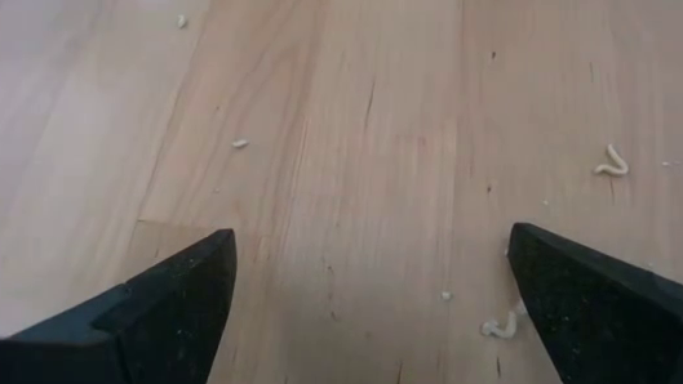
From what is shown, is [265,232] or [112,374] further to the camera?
[265,232]

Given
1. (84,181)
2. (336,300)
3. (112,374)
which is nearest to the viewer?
(112,374)

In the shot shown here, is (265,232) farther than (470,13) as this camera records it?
No

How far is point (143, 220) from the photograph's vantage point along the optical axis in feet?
0.408

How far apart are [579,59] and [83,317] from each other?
14.4 centimetres

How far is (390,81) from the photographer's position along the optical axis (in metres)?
0.134

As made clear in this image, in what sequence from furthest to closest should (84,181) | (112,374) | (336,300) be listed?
(84,181) > (336,300) > (112,374)

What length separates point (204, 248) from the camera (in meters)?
0.092

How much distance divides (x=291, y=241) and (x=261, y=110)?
4.5cm

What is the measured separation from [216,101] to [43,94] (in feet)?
0.218

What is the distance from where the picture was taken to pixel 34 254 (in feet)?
0.407

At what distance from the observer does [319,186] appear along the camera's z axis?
0.123 m

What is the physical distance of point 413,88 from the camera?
0.132 metres

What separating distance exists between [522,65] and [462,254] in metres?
0.064

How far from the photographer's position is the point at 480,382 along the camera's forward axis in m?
0.101

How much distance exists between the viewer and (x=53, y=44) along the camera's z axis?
0.155m

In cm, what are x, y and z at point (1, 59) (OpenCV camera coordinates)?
(-13.0, -5.1, 15.5)

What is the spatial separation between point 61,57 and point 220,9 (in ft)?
0.205

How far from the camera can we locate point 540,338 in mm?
103

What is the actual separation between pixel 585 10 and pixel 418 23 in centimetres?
5.4

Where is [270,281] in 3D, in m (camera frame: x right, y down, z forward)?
(-0.019, 0.024, 0.114)

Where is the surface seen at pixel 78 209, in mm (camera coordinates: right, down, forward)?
(-82, 5, 128)

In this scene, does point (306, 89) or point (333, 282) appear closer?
point (333, 282)
